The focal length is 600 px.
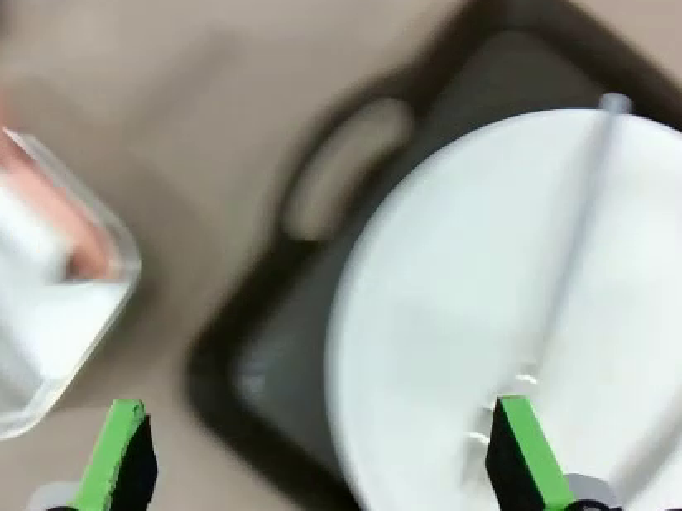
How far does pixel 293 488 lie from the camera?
0.277 m

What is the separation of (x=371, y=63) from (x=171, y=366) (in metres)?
0.195

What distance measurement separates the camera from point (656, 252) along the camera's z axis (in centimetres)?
27.8

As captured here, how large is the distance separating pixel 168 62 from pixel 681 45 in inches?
12.11

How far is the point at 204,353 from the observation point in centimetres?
28.2

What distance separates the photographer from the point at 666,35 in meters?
0.312

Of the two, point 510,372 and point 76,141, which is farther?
point 76,141

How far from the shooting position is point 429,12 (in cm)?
32.1

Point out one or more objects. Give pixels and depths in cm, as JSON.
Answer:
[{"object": "tray", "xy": [267, 371], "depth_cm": 29.8}]

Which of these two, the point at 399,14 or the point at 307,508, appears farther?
the point at 399,14

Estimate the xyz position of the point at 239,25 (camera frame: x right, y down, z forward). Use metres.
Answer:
(-0.058, -0.133, 0.326)

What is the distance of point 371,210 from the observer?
30.7 cm

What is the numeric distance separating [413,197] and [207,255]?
11.1cm

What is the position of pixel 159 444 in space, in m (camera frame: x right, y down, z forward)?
(-0.097, 0.101, 0.301)

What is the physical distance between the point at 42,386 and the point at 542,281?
276 millimetres

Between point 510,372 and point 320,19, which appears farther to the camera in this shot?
point 320,19

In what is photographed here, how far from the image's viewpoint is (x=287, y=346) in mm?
300

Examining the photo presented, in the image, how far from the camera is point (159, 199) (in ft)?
1.040
